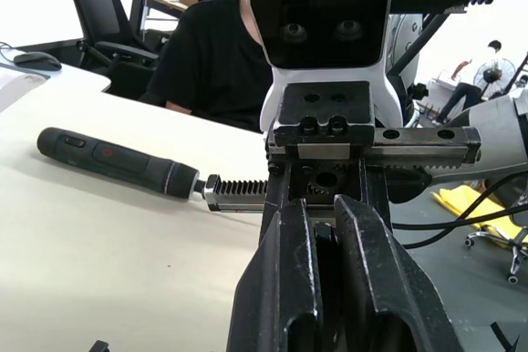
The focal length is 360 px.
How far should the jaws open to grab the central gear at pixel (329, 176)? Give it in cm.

1.4

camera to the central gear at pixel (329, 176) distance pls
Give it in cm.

14.0

